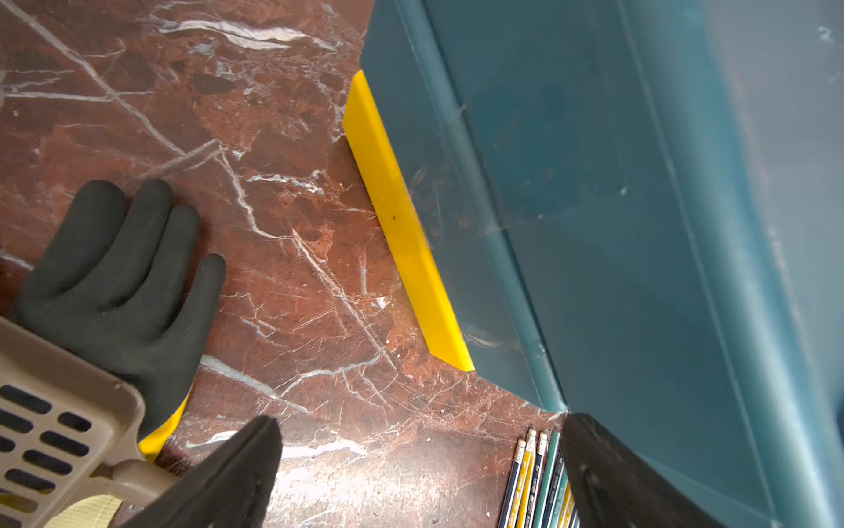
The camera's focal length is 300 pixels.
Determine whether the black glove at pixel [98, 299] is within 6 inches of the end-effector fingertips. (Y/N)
N
